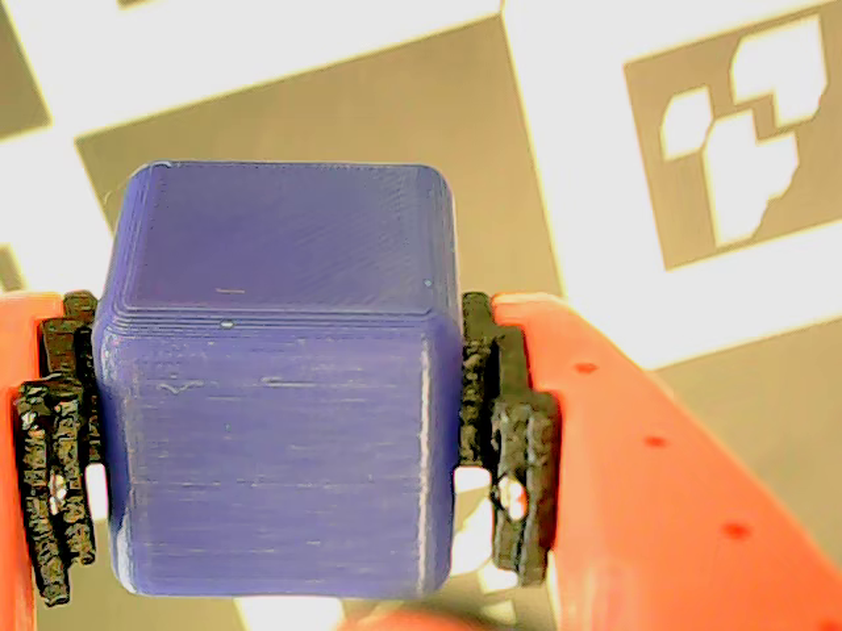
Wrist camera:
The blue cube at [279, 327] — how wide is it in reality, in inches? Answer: 1.8 inches.
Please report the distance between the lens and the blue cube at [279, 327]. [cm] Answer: 10.6 centimetres.
